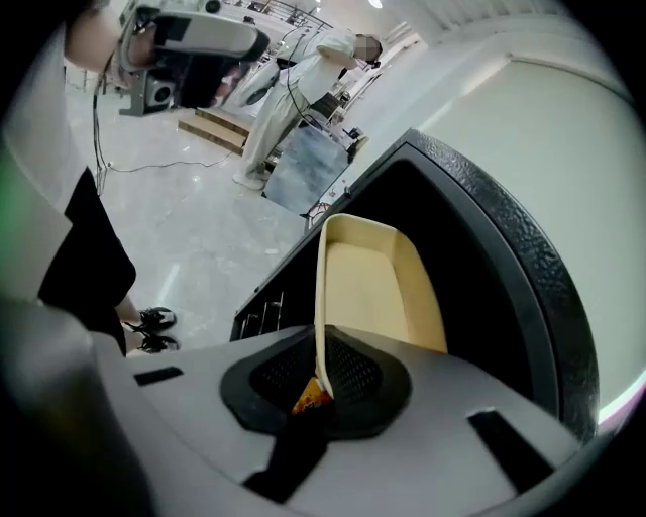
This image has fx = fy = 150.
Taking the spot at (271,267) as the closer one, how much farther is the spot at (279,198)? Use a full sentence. From the camera, the spot at (279,198) is more distant than the spot at (271,267) by 0.32m.
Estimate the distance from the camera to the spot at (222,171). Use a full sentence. Looking through the camera, the spot at (222,171) is about 1.25m away.
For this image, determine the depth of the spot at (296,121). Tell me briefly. The spot at (296,121) sits 0.98m from the camera.
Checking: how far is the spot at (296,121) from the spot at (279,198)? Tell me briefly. Straight-line distance, the spot at (296,121) to the spot at (279,198): 0.72m.
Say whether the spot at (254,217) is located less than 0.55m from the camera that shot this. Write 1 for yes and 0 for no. 0
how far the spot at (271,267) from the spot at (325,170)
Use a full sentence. The distance from the spot at (271,267) to the spot at (325,170) is 0.93m.
